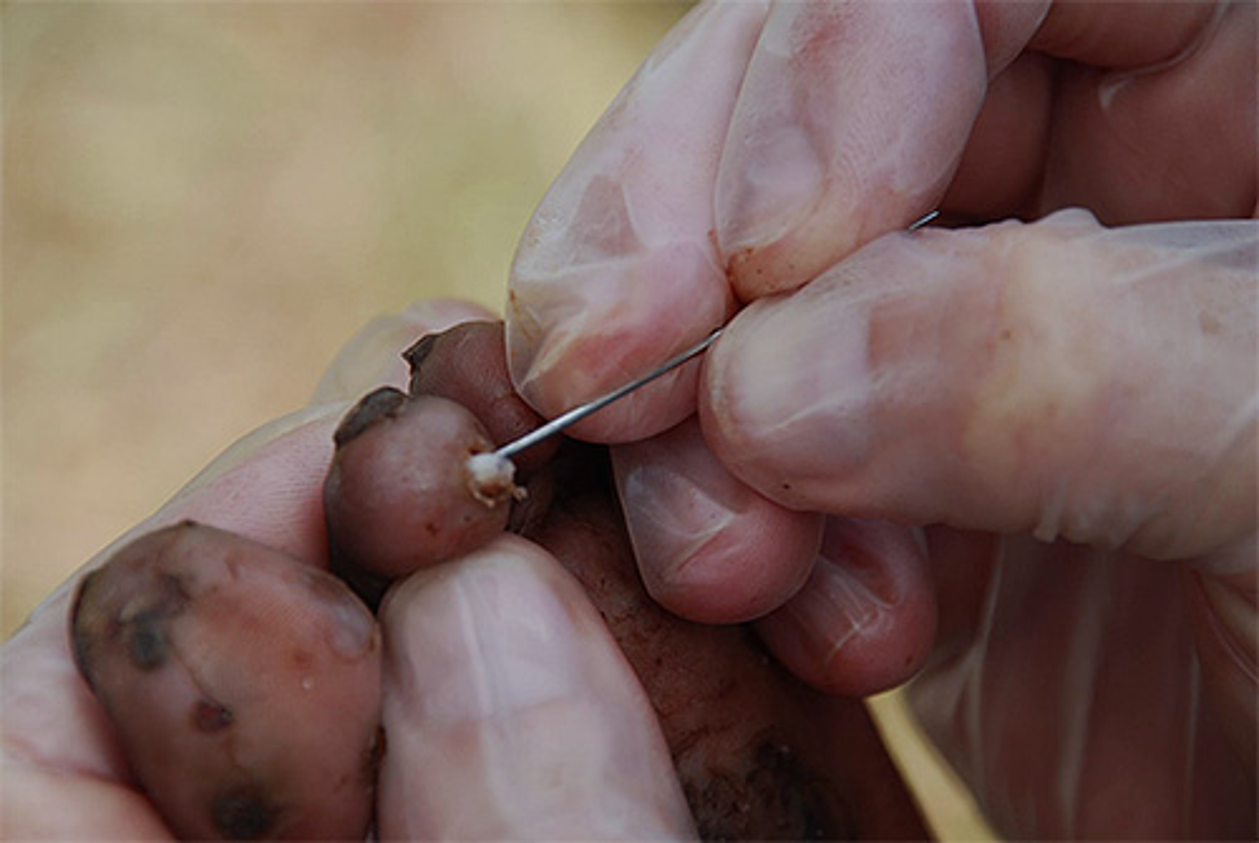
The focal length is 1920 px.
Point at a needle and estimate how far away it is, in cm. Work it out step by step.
Position in the image: (603, 401)
Edges: (497, 456), (718, 335)
Size in pixels = sqrt((718 - 497)**2 + (456 - 335)**2) = 252 px
Real size ~ 2.2 cm
Depth = focal length * real size / size in pixels = 1920 * 2.2 / 252 = 16.8 cm
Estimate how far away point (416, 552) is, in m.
0.157
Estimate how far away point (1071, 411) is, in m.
0.156
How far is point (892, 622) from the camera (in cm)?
18.8
